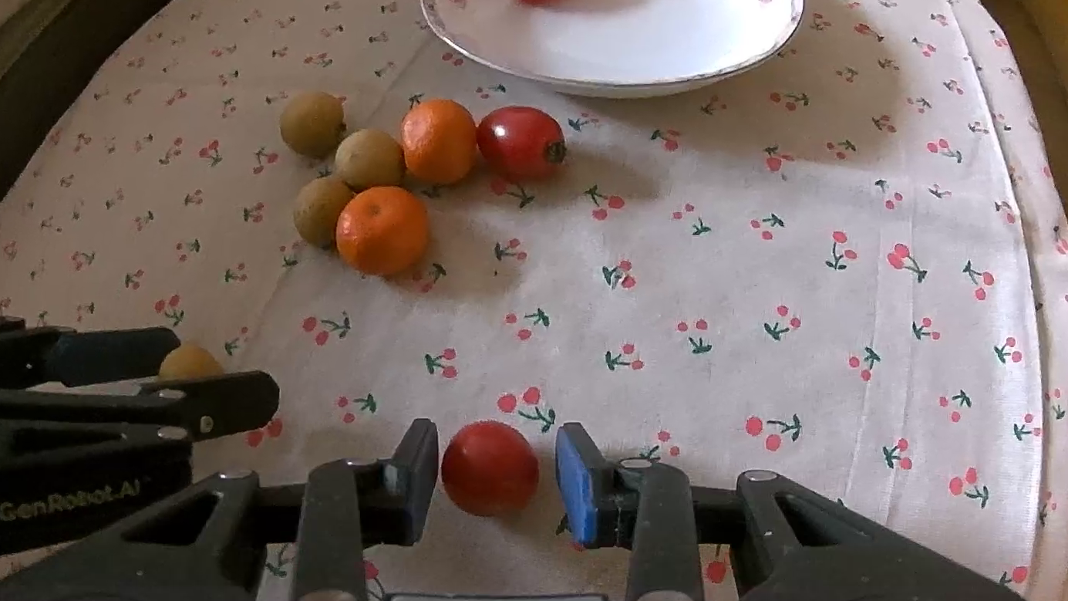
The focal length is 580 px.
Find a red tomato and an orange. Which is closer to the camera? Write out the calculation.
Red tomato: pixel (491, 471), depth: about 13.3 cm
Orange: pixel (384, 223), depth: about 20.0 cm
Compare the depths: 13.3 < 20.0
Closer to the camera: red tomato
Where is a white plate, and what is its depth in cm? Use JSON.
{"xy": [702, 0], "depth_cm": 26.0}
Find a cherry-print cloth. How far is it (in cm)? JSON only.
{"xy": [813, 268], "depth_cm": 19.1}
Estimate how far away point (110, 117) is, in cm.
30.0
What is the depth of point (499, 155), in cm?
21.6
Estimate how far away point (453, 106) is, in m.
0.215
